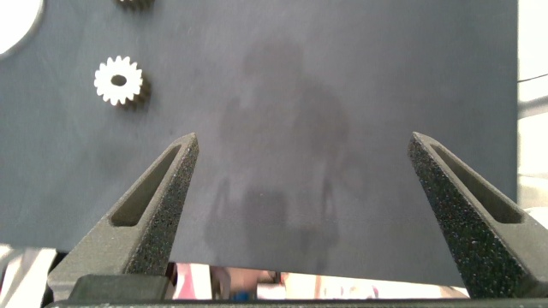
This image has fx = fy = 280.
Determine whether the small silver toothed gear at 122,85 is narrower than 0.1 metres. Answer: Yep
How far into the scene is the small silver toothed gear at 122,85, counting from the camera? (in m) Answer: 0.263
